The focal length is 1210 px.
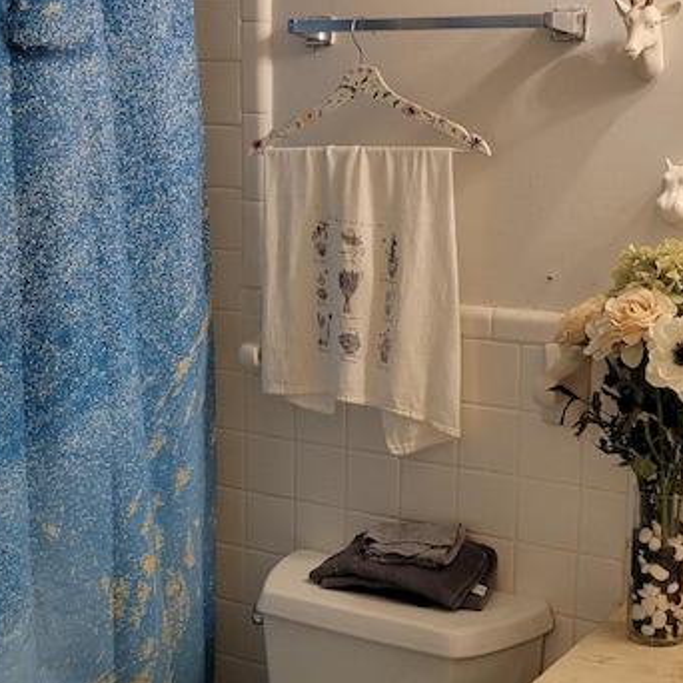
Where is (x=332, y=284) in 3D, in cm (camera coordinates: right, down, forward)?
(-1, -9, 197)

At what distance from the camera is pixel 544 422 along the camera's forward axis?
6.08 feet

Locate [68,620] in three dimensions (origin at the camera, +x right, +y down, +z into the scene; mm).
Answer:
(-402, 413, 1830)

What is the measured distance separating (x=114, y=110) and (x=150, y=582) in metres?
0.74

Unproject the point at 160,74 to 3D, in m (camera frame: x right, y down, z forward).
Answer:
(-0.28, -0.42, 1.93)

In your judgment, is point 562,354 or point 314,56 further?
point 314,56

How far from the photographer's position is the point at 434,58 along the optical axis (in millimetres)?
1912

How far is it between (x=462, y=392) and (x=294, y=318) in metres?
0.31

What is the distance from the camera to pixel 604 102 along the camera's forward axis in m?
1.76

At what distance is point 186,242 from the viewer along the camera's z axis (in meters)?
2.01

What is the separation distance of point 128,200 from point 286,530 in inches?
25.6

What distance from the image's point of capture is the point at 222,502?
2.25m

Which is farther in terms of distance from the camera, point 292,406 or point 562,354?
point 292,406

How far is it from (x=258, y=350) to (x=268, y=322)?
0.09m

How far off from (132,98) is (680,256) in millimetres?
879

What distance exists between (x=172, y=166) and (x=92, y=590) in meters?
0.67

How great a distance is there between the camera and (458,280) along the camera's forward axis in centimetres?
190

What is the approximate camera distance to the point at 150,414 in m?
2.00

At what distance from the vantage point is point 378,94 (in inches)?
74.0

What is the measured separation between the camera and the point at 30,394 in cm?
177
